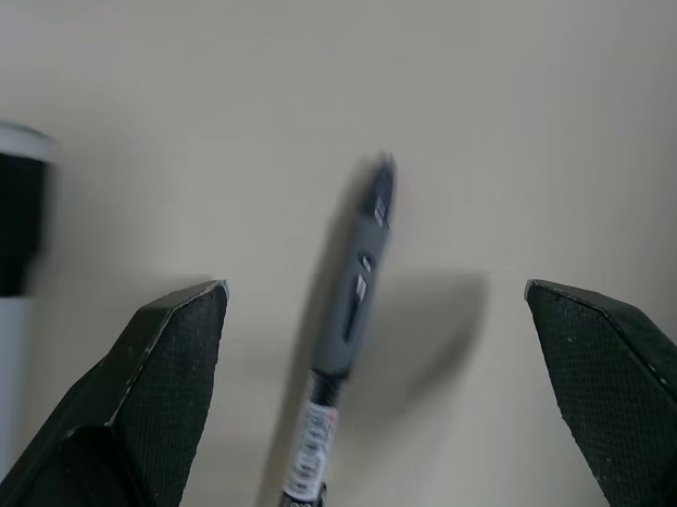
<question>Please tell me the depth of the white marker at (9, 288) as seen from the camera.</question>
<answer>Estimated at 0.094 m.</answer>
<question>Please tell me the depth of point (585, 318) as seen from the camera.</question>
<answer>Estimated at 0.078 m.</answer>
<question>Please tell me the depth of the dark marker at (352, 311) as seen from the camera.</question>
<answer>Estimated at 0.104 m.</answer>
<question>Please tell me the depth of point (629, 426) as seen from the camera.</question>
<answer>Estimated at 0.066 m.</answer>
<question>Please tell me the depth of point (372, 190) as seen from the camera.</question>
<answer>Estimated at 0.106 m.</answer>
